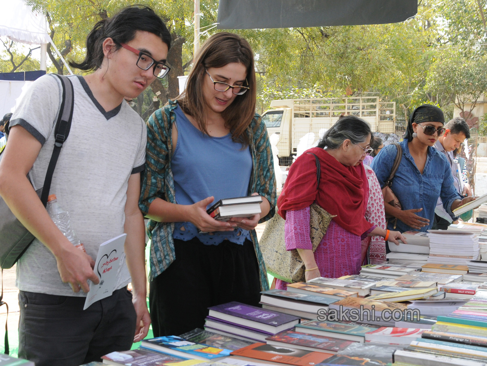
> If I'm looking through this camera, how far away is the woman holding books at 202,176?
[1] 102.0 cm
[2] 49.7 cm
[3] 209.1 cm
[3]
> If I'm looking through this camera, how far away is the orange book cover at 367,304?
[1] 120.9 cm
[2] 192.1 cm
[2]
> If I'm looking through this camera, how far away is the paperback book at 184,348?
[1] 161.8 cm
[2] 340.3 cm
[1]
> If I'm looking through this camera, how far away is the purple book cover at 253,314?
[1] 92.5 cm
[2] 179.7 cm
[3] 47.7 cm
[2]
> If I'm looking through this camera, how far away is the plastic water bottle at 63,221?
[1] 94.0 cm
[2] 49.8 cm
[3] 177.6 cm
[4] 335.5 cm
[3]
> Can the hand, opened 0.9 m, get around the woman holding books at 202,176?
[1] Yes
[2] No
[1]
